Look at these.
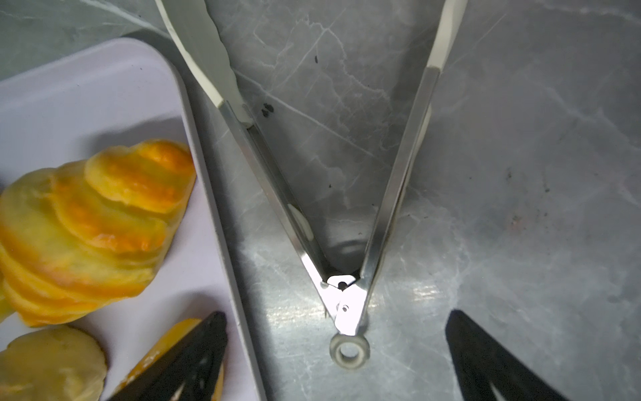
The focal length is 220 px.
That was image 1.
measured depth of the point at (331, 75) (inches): 5.2
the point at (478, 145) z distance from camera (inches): 5.0
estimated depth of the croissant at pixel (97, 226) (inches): 4.4
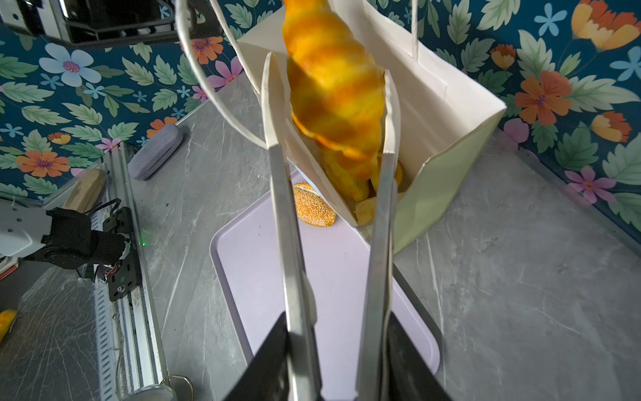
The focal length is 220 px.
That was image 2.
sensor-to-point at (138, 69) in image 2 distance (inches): 22.1
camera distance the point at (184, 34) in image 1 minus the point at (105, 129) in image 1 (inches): -1.4
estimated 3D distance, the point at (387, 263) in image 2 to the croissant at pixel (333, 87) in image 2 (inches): 3.9
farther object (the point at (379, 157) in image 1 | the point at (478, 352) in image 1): point at (379, 157) in image 1
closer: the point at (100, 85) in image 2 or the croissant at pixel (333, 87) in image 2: croissant at pixel (333, 87) in image 2
